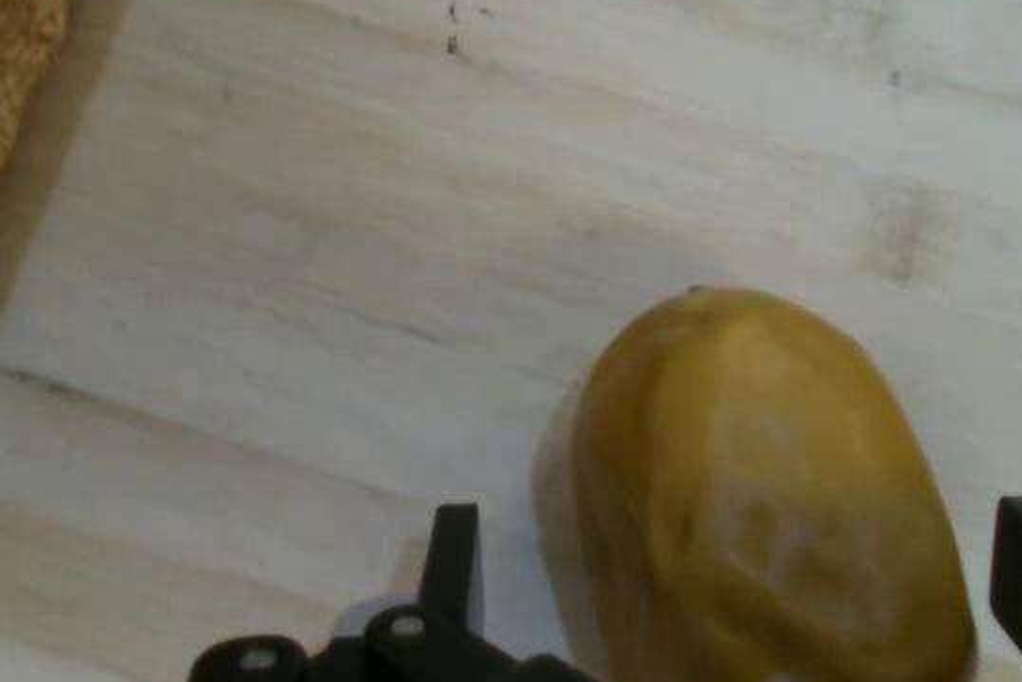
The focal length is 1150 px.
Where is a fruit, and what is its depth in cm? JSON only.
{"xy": [764, 498], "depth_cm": 16.8}
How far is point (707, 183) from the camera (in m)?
0.238
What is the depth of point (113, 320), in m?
0.229
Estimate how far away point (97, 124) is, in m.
0.241
